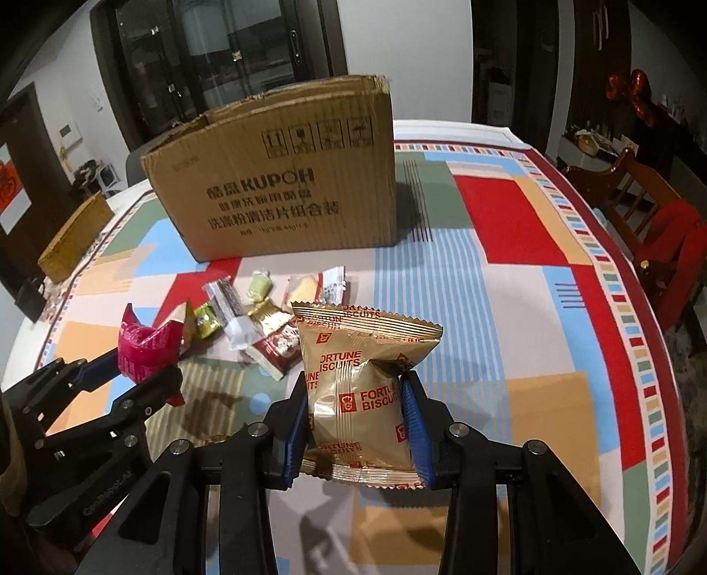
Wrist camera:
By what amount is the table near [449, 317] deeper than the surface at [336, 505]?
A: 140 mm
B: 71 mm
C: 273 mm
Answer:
B
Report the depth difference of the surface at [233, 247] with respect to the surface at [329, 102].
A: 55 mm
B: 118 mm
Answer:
B
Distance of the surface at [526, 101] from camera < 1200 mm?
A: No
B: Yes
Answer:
A
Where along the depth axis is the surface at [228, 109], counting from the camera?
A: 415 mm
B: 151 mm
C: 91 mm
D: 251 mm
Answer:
D
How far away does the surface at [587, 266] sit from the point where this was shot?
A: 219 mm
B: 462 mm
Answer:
A
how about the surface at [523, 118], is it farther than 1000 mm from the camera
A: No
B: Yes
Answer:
B
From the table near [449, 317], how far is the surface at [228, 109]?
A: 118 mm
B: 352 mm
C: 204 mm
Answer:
B
